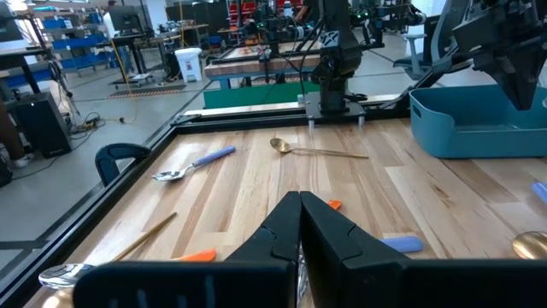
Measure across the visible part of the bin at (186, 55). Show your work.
True size ≈ 60.3 cm
Opposite edges: (188, 48), (188, 81)
Size in the image = 81 - 48 = 33 px
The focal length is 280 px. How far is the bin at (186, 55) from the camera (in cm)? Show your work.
Depth = focal length · true size / size in the image = 280 · 60.3 / 33 = 511.6 cm
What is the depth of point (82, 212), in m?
0.374
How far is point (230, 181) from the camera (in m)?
0.441
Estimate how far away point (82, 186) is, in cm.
233.2
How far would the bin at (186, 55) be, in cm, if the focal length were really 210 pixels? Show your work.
Depth = focal length · true size / size in the image = 210 · 60.3 / 33 = 383.7 cm
